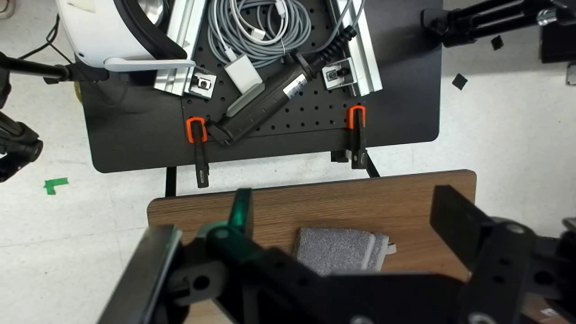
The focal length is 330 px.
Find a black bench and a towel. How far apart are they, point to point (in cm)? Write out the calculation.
Black bench: at (401, 117), depth ≈ 60.4 cm
Towel: at (337, 249), depth ≈ 61.8 cm
Gap in the image plane ≈ 27.1 cm
Depth gap = 61.8 − 60.4 = 1.4 cm
Distance = √(gap in the image plane² + depth gap²) = √(27.1² + 1.4²) = 27.1 cm
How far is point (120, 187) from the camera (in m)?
1.20
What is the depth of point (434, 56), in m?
0.60
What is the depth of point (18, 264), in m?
1.17
